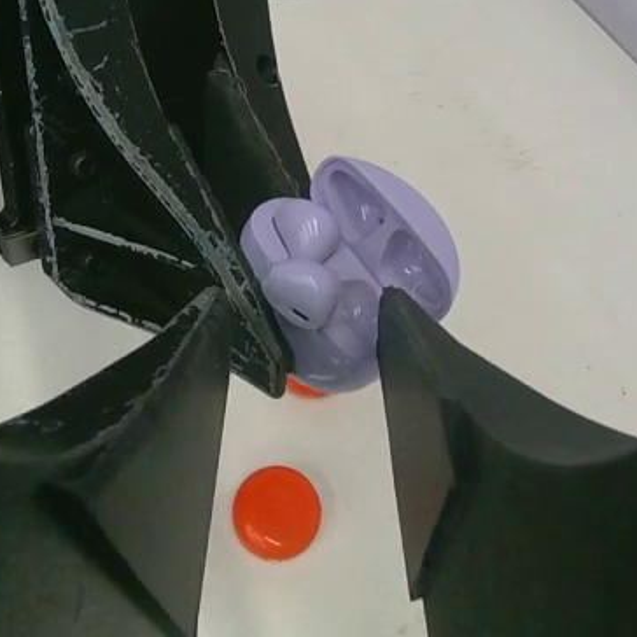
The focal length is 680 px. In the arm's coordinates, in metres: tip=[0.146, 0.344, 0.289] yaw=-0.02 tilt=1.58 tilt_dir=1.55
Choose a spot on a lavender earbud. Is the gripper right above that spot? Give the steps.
Lavender earbud: at (300, 287)
Going straight down, the gripper lands at: (305, 303)
Offset right in the picture ≈ -0.002 m
Offset up in the picture ≈ 0.003 m
Picture right, in the arm's axes = (cos(yaw), sin(yaw)) = (cos(-0.02), sin(-0.02)) = (1.000, -0.020)
Picture up, in the arm's axes = (-sin(yaw), cos(yaw)) = (0.020, 1.000)
Move = offset right × picture right + offset up × picture up = -0.002 × (1.000, -0.020) + 0.003 × (0.020, 1.000) = (-0.002, 0.003) m
Goal = tip + move = (0.146, 0.344) + (-0.002, 0.003) = (0.144, 0.347) m
Length of the move = √((-0.002)² + 0.003²) = 0.004 m
Lined up (within 0.02 m)? 0.004 < 0.02, so yes
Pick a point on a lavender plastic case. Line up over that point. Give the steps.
Lavender plastic case: at (398, 244)
Going straight down, the gripper lands at: (305, 303)
Offset right in the picture ≈ 0.020 m
Offset up in the picture ≈ 0.014 m
Picture right, in the arm's axes = (cos(yaw), sin(yaw)) = (cos(-0.02), sin(-0.02)) = (1.000, -0.020)
Picture up, in the arm's axes = (-sin(yaw), cos(yaw)) = (0.020, 1.000)
Move = offset right × picture right + offset up × picture up = 0.020 × (1.000, -0.020) + 0.014 × (0.020, 1.000) = (0.020, 0.014) m
Goal = tip + move = (0.146, 0.344) + (0.020, 0.014) = (0.166, 0.358) m
Length of the move = √(0.020² + 0.014²) = 0.024 m
Lined up to begin with (within 0.02 m)? 0.024 ≥ 0.02, so no
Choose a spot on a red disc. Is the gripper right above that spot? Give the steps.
Red disc: at (277, 506)
Going straight down, the gripper lands at: (305, 303)
Offset right in the picture ≈ 0.027 m, after correcting for the viewing angle (in raw pixels, the point is left of the landing spot)
Offset up in the picture ≈ 0.036 m, after correcting for the viewing angle (in raw pixels, the point is below the landing spot)
Picture right, in the arm's axes = (cos(yaw), sin(yaw)) = (cos(-0.02), sin(-0.02)) = (1.000, -0.020)
Picture up, in the arm's axes = (-sin(yaw), cos(yaw)) = (0.020, 1.000)
Move = offset right × picture right + offset up × picture up = 0.027 × (1.000, -0.020) + 0.036 × (0.020, 1.000) = (0.028, 0.035) m
Goal = tip + move = (0.146, 0.344) + (0.028, 0.035) = (0.174, 0.379) m
Length of the move = √(0.028² + 0.035²) = 0.045 m
Lined up (within 0.02 m)? 0.045 ≥ 0.02, so no
